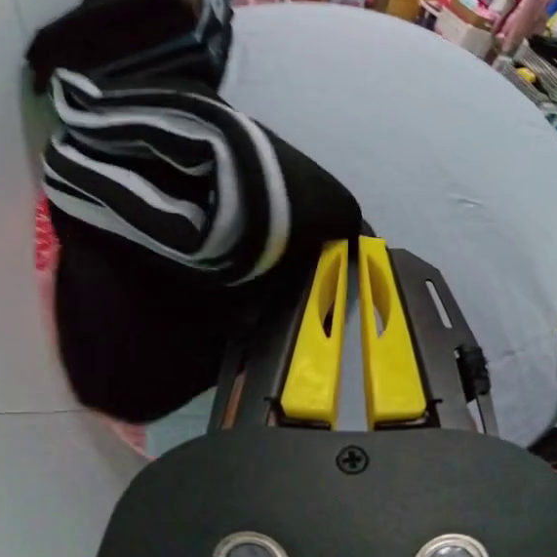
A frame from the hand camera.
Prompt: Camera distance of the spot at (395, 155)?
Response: roughly 50.4 cm

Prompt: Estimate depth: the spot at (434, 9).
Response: roughly 173.5 cm

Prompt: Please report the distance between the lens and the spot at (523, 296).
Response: roughly 40.9 cm

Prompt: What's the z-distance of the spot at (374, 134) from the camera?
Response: roughly 52.2 cm

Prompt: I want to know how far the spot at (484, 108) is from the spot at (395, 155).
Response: roughly 43.5 cm

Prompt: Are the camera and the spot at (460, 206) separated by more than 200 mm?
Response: yes

